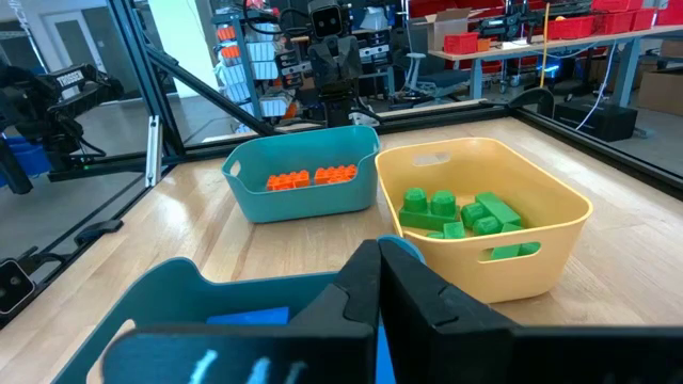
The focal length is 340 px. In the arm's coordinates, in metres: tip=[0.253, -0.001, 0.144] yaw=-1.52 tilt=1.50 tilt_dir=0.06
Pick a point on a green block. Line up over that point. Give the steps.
Green block: pixel (487, 198)
Where the gripper would land: below the picture
Error right in the picture ≈ 0.127 m
Error up in the picture ≈ 0.234 m
Picture right, in the arm's axes = (cos(yaw), sin(yaw)) = (cos(-1.52), sin(-1.52)) = (0.051, -0.999)
Picture up, in the arm's axes = (-sin(yaw), cos(yaw)) = (0.999, 0.051)
Move = error right * picture right + error up * picture up = 0.127 * (0.051, -0.999) + 0.234 * (0.999, 0.051) = (0.240, -0.115) m
New position = tip + move = (0.253, -0.001) + (0.240, -0.115) = (0.493, -0.116) m
Length of the move = sqrt(0.240^2 + (-0.115)^2) = 0.266 m
Already lined up (within 0.02 m)? 0.266 >= 0.02, so no
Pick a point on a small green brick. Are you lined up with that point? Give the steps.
Small green brick: pixel (487, 225)
Where the gripper would land: below the picture
Error right in the picture ≈ 0.113 m
Error up in the picture ≈ 0.198 m
Picture right, in the arm's axes = (cos(yaw), sin(yaw)) = (cos(-1.52), sin(-1.52)) = (0.051, -0.999)
Picture up, in the arm's axes = (-sin(yaw), cos(yaw)) = (0.999, 0.051)
Move = error right * picture right + error up * picture up = 0.113 * (0.051, -0.999) + 0.198 * (0.999, 0.051) = (0.204, -0.103) m
New position = tip + move = (0.253, -0.001) + (0.204, -0.103) = (0.457, -0.104) m
Length of the move = sqrt(0.204^2 + (-0.103)^2) = 0.229 m
Lined up (within 0.02 m)? 0.229 >= 0.02, so no
